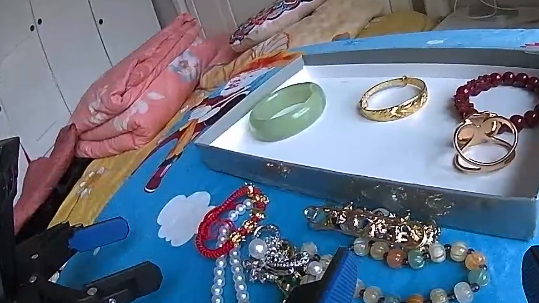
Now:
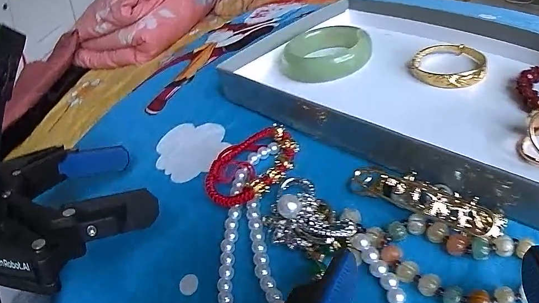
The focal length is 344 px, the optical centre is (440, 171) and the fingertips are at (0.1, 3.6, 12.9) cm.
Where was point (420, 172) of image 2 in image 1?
[362, 201]
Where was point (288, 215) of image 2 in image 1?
[258, 256]
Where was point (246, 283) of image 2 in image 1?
out of view
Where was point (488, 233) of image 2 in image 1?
[421, 244]
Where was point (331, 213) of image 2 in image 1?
[292, 249]
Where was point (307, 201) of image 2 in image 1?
[272, 242]
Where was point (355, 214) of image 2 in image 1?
[311, 246]
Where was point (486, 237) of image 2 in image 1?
[420, 247]
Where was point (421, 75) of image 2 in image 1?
[368, 114]
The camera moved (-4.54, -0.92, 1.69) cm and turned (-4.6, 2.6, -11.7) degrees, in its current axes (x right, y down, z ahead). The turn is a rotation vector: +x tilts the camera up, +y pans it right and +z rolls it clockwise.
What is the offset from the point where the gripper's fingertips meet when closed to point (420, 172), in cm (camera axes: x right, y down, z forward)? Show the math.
In image 1: (362, 201)
Lens distortion: small
Corrected for the turn = (362, 201) rotated by (4.6, -2.6, 11.7) degrees = (344, 156)
Parallax in x = 344 - 420 = -76 px
Pixels from centre = 344 - 440 = -96 px
Depth = (focal length * move right - pixels from centre * move ahead) / parallax = (344 * (-4.54) - (-96) * 1.69) / (-76) = (-1561.76 - (-162.24)) / (-76) = -1399.52 / (-76) = 18.4 cm
Right of the camera = (x - centre x) * depth / focal length = (420 - 440) * 18.4 / 344 = -1.1 cm
Down from the camera = (y - centre y) * depth / focal length = (172 - 171) * 18.4 / 344 = 0.1 cm
From the fingertips = (right, down, depth) - fingertips = (-1.1, 0.1, 18.4) - (0.1, 3.6, 12.9) = (-1.2, -3.5, 5.5) cm
Between the fingers? no
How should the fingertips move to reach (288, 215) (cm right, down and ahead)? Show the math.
In image 1: (258, 256)
Lens distortion: too large to triangulate
Estimated depth ≈ 15.1 cm
Right of the camera ≈ -7.2 cm
Down from the camera ≈ 2.1 cm
From the fingertips = (right, down, depth) - fingertips = (-7.2, 2.1, 15.1) - (0.1, 3.6, 12.9) = (-7.3, -1.5, 2.2) cm
Between the fingers? no
